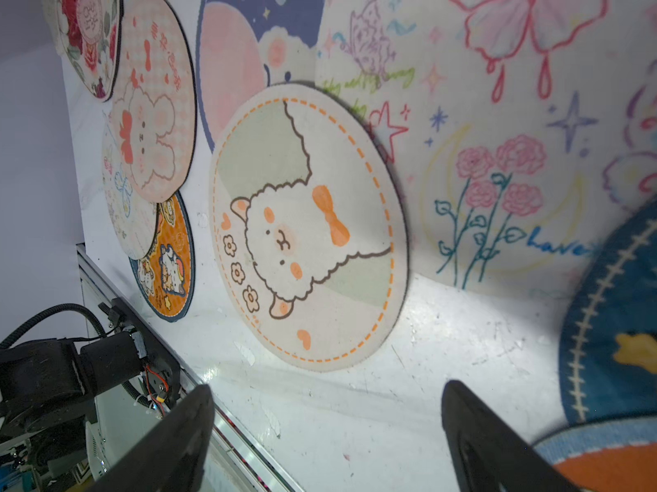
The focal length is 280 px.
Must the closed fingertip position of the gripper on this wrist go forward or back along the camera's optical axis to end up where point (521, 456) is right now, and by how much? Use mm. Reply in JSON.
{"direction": "back", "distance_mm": 32}

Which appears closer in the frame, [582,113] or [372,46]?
[582,113]

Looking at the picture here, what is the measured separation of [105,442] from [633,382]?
0.968 meters

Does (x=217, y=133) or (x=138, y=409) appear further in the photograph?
(x=138, y=409)

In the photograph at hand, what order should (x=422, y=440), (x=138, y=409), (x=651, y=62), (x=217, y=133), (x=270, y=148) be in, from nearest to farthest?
(x=651, y=62)
(x=422, y=440)
(x=270, y=148)
(x=217, y=133)
(x=138, y=409)

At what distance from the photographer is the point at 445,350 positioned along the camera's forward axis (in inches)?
5.59

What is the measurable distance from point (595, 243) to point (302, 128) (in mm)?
148

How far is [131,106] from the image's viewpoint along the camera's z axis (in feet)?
0.971

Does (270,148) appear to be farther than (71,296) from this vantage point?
No

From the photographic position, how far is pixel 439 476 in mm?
156

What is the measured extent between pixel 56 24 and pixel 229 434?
559mm

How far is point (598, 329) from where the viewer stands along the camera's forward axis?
10.4 cm

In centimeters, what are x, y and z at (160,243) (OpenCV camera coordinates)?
(-18.9, -0.3, 30.9)

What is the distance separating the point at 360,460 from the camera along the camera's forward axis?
0.621 feet

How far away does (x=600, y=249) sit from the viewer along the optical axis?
101 mm

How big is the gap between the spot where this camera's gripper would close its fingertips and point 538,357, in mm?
93

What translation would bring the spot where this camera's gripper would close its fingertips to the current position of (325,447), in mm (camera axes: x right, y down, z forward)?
(-2, 90, 112)

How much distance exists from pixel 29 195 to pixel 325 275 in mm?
612

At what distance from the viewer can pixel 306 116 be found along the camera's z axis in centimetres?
16.6

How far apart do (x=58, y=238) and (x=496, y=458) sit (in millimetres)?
733

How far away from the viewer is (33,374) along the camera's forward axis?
0.926ft

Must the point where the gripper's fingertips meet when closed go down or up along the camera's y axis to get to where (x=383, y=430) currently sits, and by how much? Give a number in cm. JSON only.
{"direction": "down", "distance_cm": 5.7}

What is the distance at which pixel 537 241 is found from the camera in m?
0.112

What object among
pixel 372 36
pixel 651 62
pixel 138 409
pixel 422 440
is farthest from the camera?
pixel 138 409

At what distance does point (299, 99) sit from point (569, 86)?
12.7cm

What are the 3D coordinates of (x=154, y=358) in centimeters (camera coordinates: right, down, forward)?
(-23.0, 13.9, 36.4)

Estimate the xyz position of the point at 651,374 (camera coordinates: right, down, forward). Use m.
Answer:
(0.113, 0.042, 0.099)
